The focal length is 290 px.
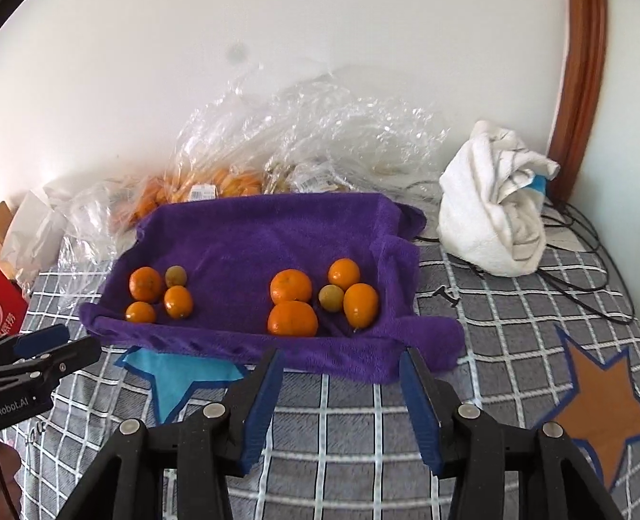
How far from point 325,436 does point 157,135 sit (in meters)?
0.54

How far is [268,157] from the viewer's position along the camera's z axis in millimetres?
434

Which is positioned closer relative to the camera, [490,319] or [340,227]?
[490,319]

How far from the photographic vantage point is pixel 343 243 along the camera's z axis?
339 millimetres

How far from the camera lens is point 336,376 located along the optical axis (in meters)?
0.23

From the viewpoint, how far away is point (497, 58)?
330 millimetres

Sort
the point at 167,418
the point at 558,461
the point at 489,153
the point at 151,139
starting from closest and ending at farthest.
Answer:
1. the point at 558,461
2. the point at 167,418
3. the point at 489,153
4. the point at 151,139

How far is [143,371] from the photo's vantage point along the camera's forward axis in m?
0.25

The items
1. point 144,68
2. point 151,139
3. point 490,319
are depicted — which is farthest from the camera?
point 151,139

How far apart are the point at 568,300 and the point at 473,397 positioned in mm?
187

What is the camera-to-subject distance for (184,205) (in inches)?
15.16

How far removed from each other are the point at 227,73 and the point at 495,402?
0.55 m

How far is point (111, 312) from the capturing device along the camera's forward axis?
0.27 meters

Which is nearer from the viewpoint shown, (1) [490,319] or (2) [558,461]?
(2) [558,461]

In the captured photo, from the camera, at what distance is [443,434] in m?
0.06

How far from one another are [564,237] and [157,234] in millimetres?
591

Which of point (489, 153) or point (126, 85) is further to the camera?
point (126, 85)

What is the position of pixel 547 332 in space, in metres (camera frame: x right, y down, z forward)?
(0.224, 0.068, 0.221)

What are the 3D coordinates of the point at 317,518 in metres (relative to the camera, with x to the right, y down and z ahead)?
(-0.006, 0.179, 0.147)

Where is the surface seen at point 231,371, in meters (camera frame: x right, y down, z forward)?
(-0.081, 0.099, 0.243)

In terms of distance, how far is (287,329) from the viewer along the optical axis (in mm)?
231

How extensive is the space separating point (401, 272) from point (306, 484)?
199 millimetres

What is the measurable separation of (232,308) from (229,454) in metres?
0.24
